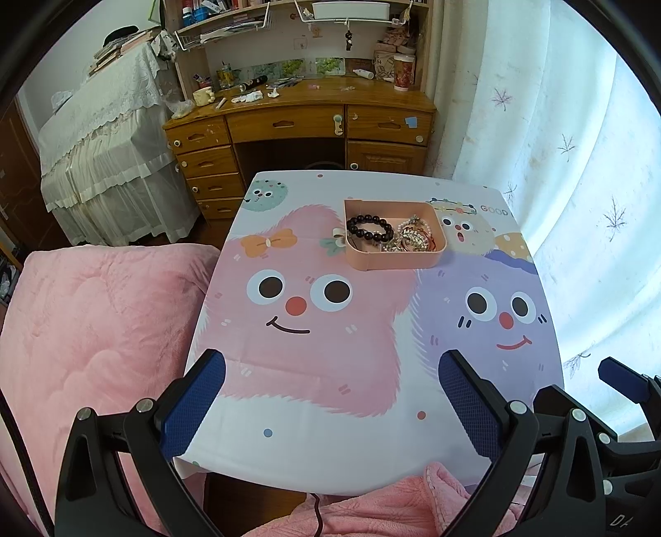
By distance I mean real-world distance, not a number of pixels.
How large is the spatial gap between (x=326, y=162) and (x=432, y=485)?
1455mm

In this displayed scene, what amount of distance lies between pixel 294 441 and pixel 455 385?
28.7 centimetres

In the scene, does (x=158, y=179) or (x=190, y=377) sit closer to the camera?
(x=190, y=377)

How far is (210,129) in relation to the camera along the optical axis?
2.887ft

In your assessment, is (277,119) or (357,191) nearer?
(357,191)

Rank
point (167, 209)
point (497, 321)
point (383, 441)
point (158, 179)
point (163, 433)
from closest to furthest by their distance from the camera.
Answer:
point (163, 433), point (383, 441), point (497, 321), point (158, 179), point (167, 209)

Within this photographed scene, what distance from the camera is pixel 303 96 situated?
0.80 m

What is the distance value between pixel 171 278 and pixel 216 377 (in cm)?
63.8

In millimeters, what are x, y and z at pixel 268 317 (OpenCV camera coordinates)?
(-96, 60, 398)

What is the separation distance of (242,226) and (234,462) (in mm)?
444

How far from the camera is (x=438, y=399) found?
31.4 centimetres

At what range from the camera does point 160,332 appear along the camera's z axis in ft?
1.77

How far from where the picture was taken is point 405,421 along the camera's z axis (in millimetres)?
302

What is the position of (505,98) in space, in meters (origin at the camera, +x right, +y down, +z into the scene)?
(0.446, -0.458, 0.395)

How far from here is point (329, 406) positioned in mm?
321

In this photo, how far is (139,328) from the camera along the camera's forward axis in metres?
0.53

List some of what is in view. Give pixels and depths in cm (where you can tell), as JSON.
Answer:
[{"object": "pink quilt", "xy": [95, 322]}, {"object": "black bead bracelet", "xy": [369, 229]}, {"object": "wooden desk", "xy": [306, 123], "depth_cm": 86.8}, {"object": "white curtain", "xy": [558, 144]}, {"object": "cartoon cloth", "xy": [331, 331], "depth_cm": 38.2}, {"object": "pink tray", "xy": [397, 260], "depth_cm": 41.5}]

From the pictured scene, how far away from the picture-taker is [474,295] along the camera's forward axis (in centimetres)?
40.1
